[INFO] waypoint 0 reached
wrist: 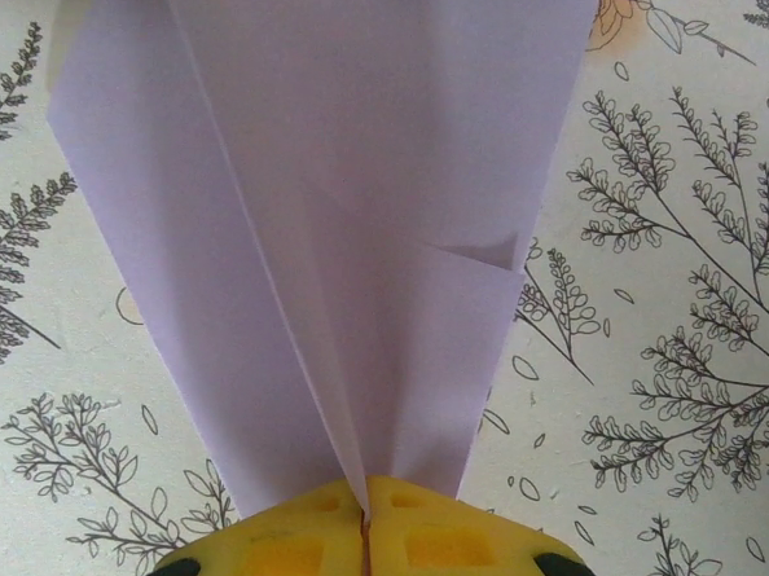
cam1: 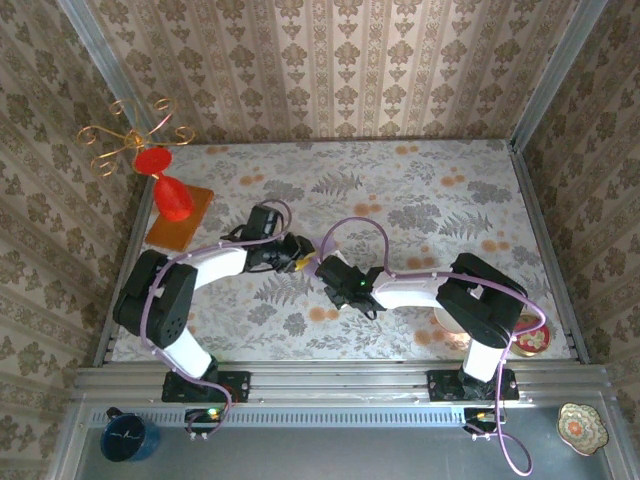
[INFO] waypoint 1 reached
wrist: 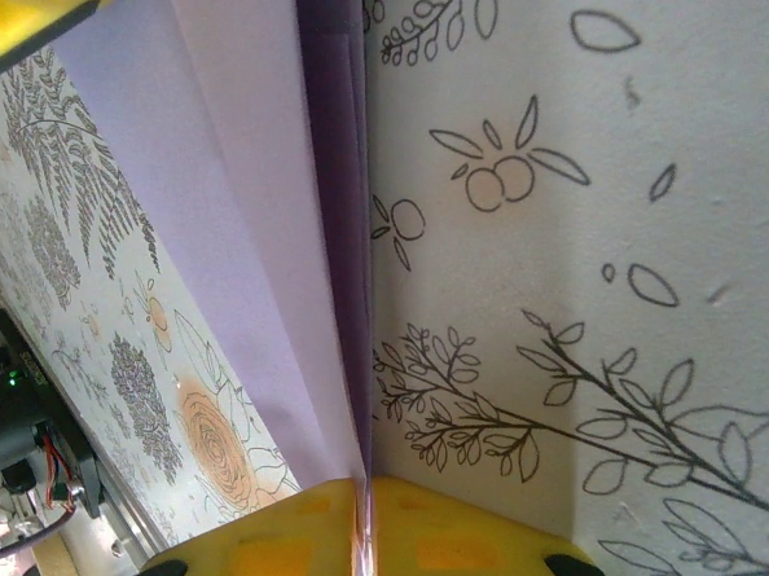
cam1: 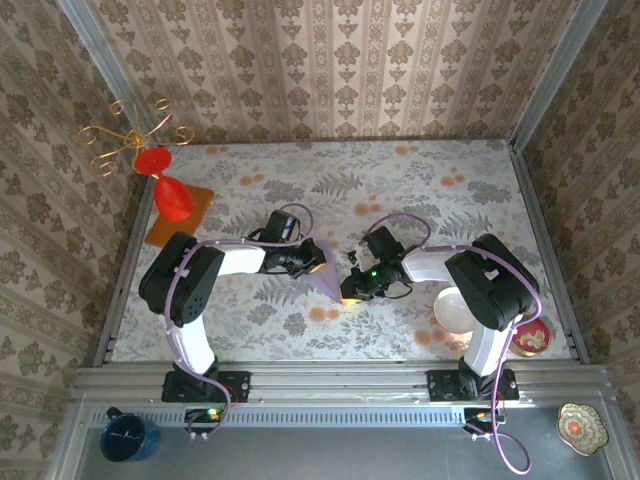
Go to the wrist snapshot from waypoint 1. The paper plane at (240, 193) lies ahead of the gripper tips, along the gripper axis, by 0.021 m.
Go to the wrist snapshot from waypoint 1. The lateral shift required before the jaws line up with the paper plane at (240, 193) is 0.022 m left.
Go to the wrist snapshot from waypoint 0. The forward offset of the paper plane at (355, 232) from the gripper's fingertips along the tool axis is 0.027 m.
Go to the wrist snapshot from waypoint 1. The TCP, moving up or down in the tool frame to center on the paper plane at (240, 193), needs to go 0.052 m up.
